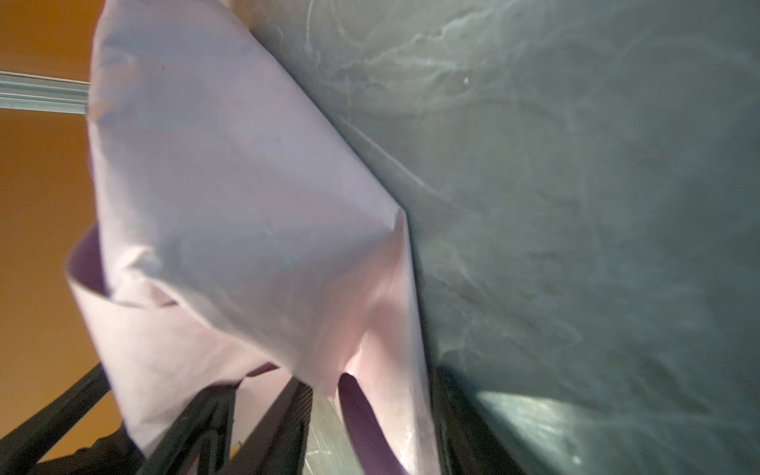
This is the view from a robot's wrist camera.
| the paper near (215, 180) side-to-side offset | left 4.1 centimeters |
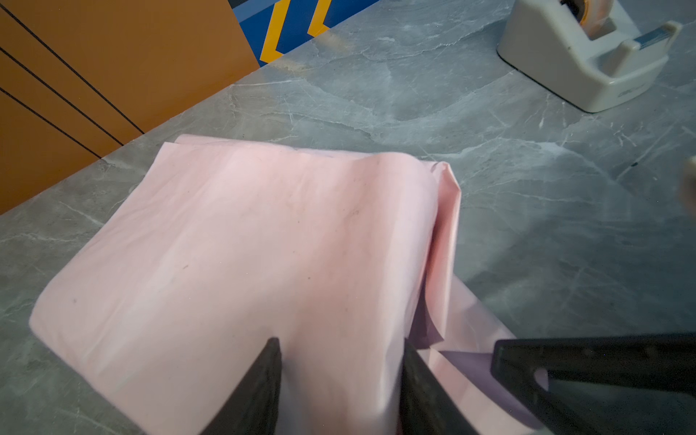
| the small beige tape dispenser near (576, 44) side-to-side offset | right 18.9 centimeters |
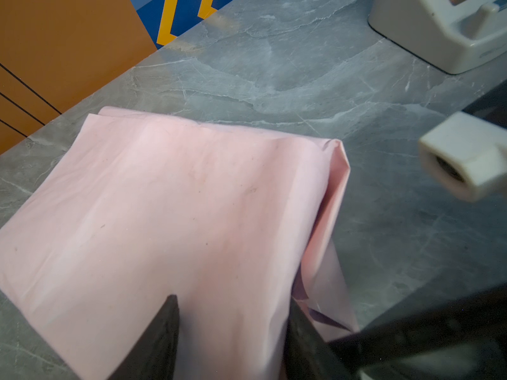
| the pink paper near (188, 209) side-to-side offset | left 2.1 centimeters |
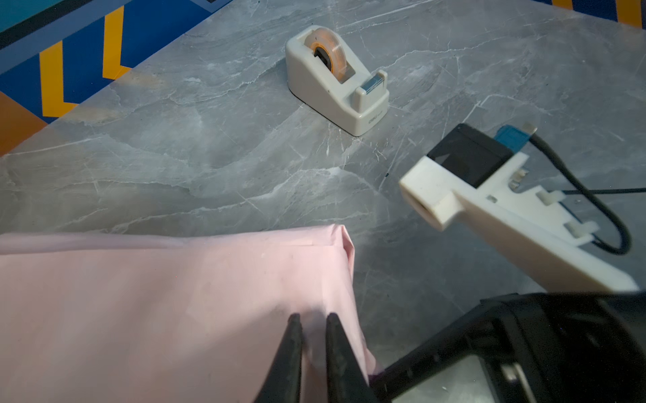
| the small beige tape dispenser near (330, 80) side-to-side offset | right 1.9 centimeters |
